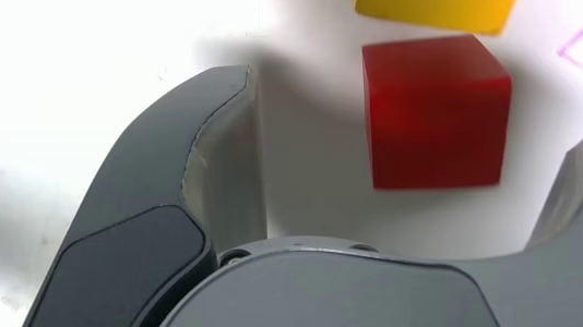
If the camera pans right, will the red cube @ (x=435, y=111) drift toward the middle of the frame?
yes
If I flick the red cube @ (x=435, y=111) sideways toward whichever left-or-right border of the image is closest, does it go right or left?
right
